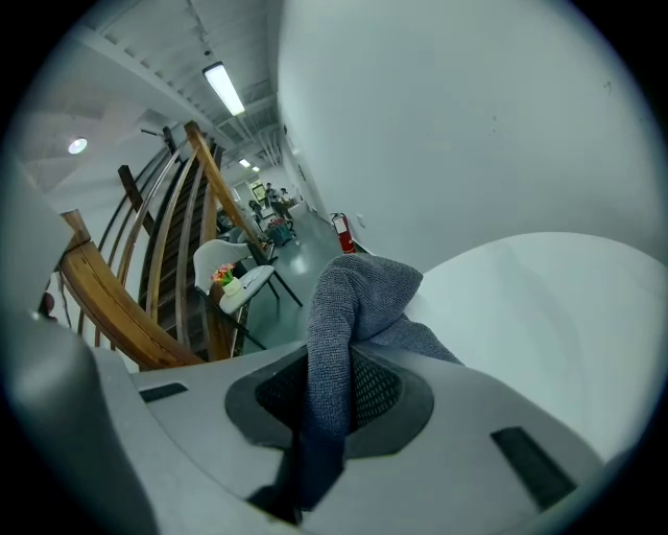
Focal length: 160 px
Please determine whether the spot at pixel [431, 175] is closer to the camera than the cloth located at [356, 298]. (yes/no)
no
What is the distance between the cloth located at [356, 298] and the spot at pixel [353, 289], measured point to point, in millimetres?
Close to 6 mm.
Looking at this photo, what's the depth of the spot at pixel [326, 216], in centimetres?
Depth: 260.0 cm.
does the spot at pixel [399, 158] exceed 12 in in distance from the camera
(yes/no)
yes
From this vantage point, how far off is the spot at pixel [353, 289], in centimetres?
It's about 10.1 cm away.
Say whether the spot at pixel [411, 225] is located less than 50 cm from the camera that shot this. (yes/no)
no
